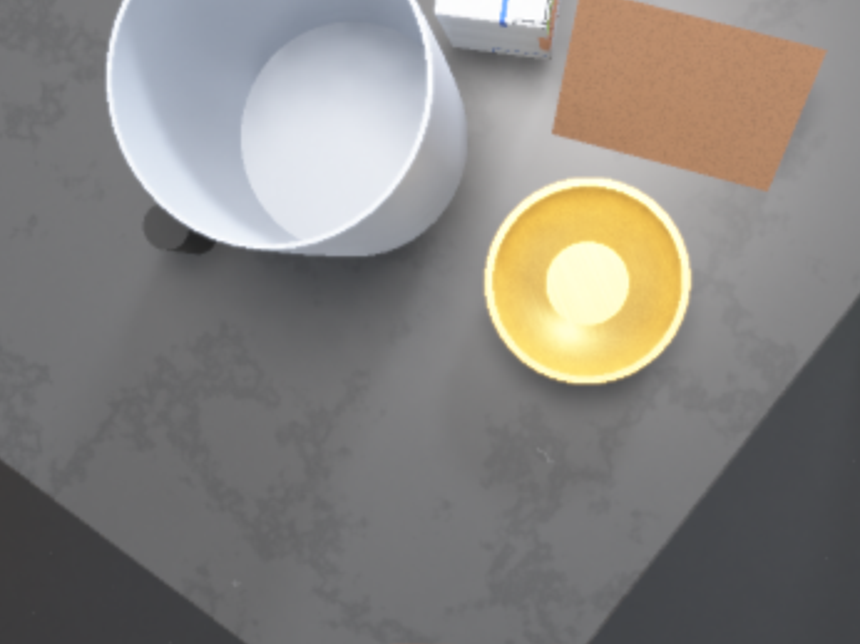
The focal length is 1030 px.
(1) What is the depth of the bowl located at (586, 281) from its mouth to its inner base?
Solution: 4.1 cm.
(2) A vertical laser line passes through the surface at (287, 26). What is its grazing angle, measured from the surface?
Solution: 3°.
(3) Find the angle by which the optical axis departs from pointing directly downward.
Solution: 9°.
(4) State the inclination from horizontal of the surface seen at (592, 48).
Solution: 44°.
